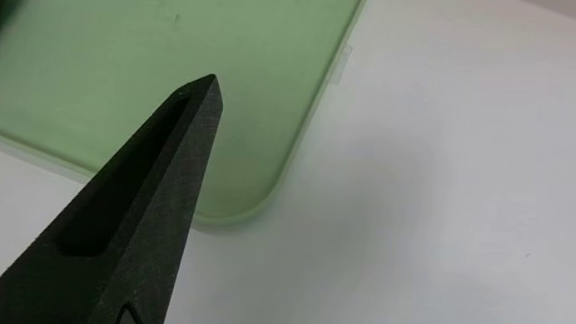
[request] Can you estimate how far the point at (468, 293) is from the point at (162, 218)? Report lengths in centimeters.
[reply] 23.9
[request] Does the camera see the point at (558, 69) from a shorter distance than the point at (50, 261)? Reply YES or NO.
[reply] NO
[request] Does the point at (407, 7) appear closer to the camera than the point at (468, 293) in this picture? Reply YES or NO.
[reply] NO
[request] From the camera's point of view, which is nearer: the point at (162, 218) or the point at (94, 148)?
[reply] point at (162, 218)
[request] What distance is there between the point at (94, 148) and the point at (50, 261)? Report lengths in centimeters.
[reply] 26.2
